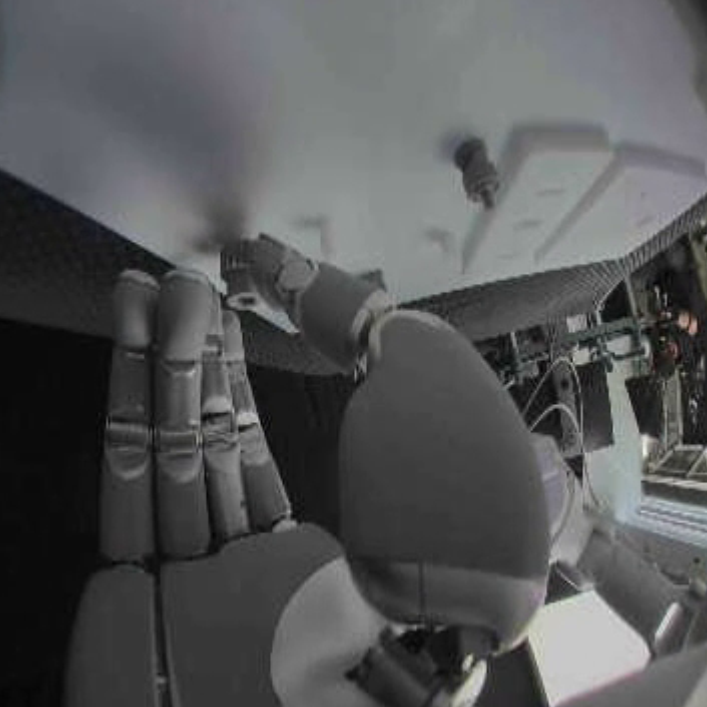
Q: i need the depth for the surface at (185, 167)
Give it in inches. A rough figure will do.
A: 3 inches
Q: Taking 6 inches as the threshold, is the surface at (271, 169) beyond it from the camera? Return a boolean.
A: false
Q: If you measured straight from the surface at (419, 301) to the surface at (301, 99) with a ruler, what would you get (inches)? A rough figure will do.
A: 9 inches
